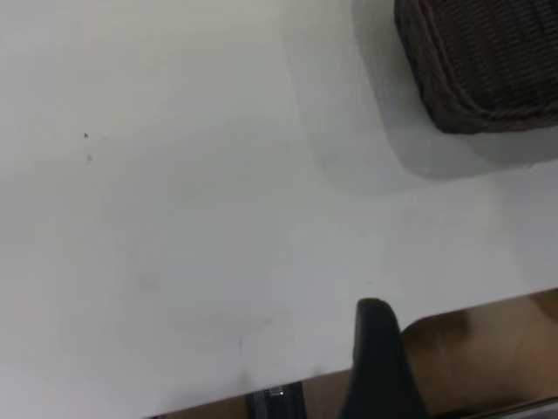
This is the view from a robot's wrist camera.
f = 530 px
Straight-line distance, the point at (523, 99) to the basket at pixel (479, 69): 4.5 cm.
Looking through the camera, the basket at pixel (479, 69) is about 46.4 cm away.
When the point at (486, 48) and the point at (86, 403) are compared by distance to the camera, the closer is the point at (86, 403).
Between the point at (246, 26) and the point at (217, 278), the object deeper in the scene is the point at (246, 26).
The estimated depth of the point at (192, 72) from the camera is 46.3 cm.
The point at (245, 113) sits 45.4 cm from the camera.
